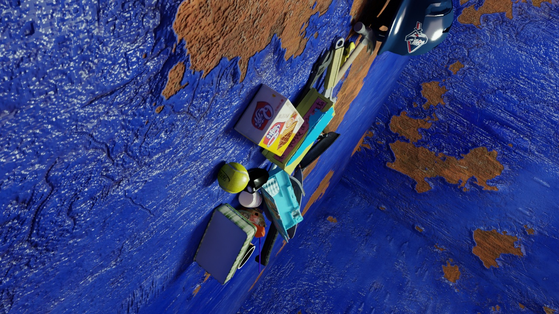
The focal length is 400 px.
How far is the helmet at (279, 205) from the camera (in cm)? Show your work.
Opposite edges: (269, 171), (291, 237)
True size ≈ 24.7 cm
Size in the image = √((291 - 269)² + (237 - 171)²) = 70 px
Distance = focal length · true size / size in the image = 400 · 24.7 / 70 = 141.1 cm
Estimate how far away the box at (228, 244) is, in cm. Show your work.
Opposite edges: (238, 212), (208, 273)
True size ≈ 17.6 cm
Size in the image = √((238 - 208)² + (273 - 212)²) = 68 px
Distance = focal length · true size / size in the image = 400 · 17.6 / 68 = 103.5 cm
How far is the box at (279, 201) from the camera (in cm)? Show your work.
Opposite edges: (269, 172), (291, 237)
True size ≈ 20.6 cm
Size in the image = √((291 - 269)² + (237 - 172)²) = 69 px
Distance = focal length · true size / size in the image = 400 · 20.6 / 69 = 119.4 cm
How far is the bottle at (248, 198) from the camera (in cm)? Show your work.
Opposite edges: (238, 199), (262, 199)
True size ≈ 7.0 cm
Size in the image = 262 - 238 = 24 px
Distance = focal length · true size / size in the image = 400 · 7.0 / 24 = 116.7 cm
